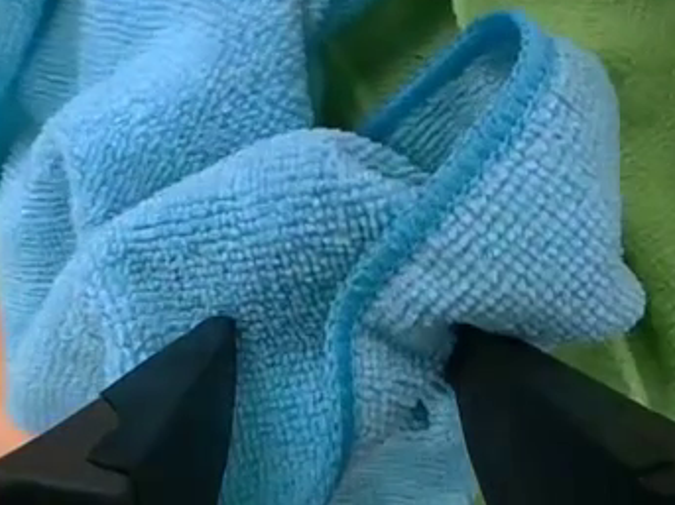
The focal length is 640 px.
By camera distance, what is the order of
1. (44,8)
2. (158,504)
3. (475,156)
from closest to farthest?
(158,504) → (475,156) → (44,8)

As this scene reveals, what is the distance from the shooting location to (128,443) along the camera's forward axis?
2.46 inches

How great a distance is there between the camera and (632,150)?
13.4cm

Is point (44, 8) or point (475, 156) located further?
point (44, 8)

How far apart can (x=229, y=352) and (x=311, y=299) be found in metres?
0.016

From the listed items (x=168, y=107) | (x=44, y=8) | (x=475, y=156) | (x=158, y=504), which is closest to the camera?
(x=158, y=504)

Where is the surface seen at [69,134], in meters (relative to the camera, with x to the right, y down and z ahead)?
(-0.053, -0.023, 0.121)

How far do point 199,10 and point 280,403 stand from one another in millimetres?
76

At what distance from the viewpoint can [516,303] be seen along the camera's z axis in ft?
0.312

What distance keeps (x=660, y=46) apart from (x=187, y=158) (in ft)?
0.306

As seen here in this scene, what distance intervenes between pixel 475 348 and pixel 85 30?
109 mm

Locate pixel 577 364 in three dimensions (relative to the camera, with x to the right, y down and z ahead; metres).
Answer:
(0.047, 0.022, 0.129)

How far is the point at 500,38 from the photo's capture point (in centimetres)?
10.3

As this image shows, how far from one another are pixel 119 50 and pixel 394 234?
7.8 centimetres

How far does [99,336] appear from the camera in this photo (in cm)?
10.9

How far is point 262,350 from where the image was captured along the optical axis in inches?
4.15

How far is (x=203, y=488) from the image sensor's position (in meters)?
0.081

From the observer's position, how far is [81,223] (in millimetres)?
120

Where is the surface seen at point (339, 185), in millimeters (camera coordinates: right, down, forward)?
(0, -10, 98)

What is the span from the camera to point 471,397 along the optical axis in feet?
0.322

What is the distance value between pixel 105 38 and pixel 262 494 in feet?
0.326

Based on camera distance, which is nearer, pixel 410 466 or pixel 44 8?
pixel 410 466
